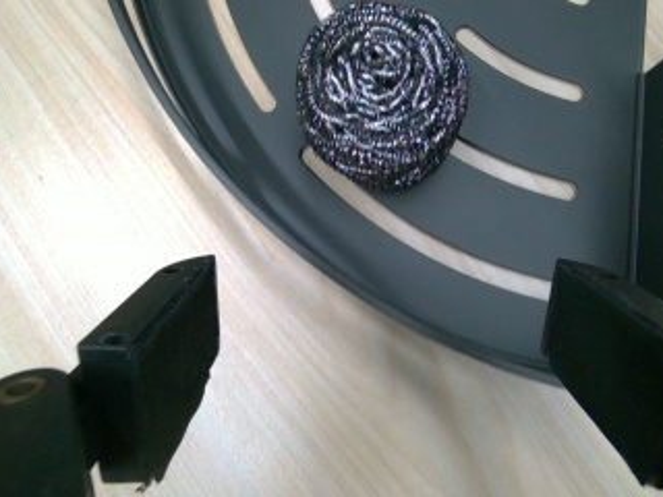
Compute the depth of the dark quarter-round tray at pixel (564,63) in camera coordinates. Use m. Depth: 0.18 meters.
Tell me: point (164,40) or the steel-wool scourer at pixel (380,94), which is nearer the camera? The steel-wool scourer at pixel (380,94) is in front.
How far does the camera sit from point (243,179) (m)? Maybe 0.18 meters.
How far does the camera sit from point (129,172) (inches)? About 7 inches.
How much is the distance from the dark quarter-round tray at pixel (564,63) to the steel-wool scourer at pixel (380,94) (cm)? The distance is about 9 centimeters.
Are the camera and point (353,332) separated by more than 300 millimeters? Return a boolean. false
